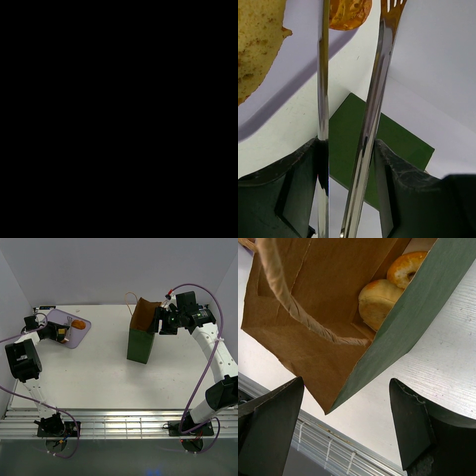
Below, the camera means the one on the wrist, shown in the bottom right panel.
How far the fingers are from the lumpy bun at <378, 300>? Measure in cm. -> From the end effector fingertips to the lumpy bun at <378, 300> it is 19 cm.
